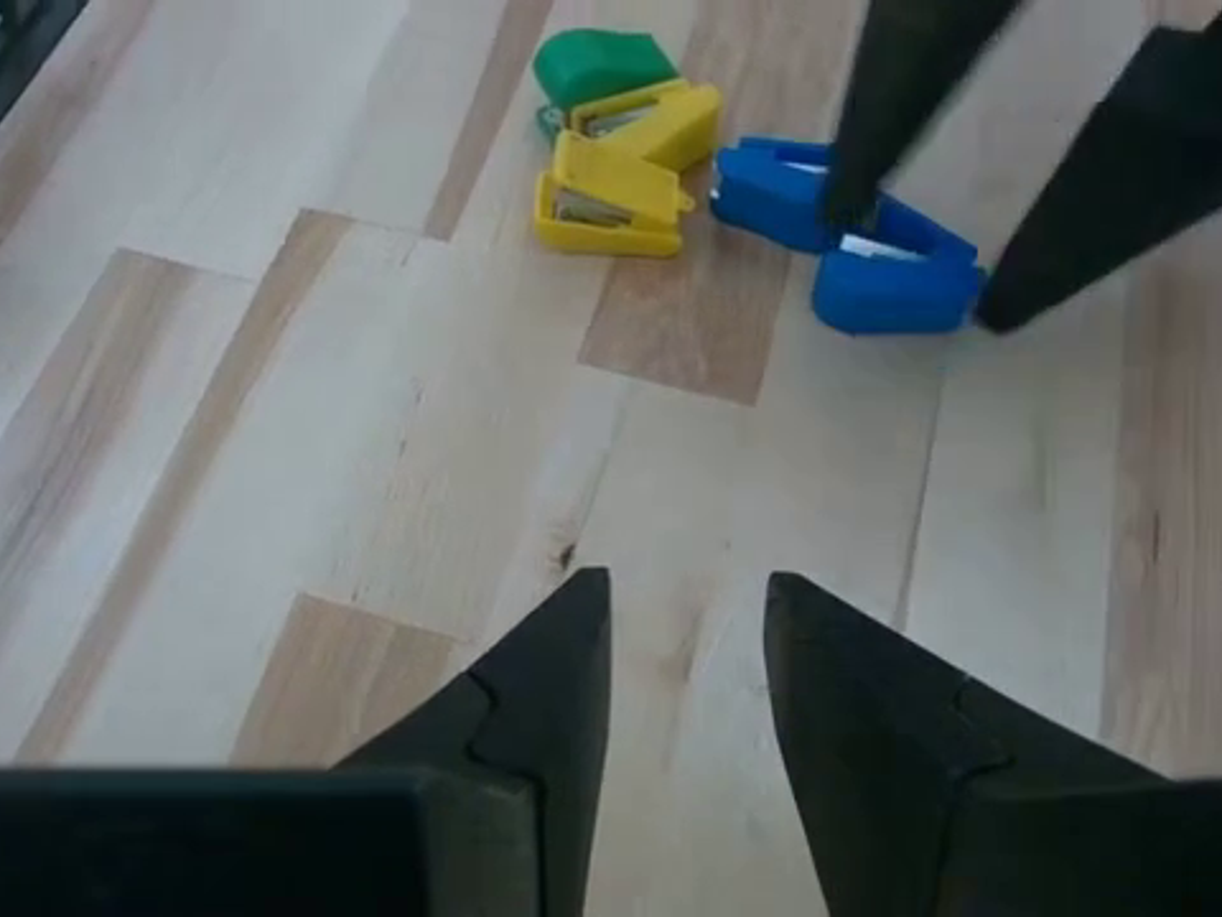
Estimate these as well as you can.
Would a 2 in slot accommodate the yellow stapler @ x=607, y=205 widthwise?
Yes

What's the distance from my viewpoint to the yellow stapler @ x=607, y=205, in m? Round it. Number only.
0.21

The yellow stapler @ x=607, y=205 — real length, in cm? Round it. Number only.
4

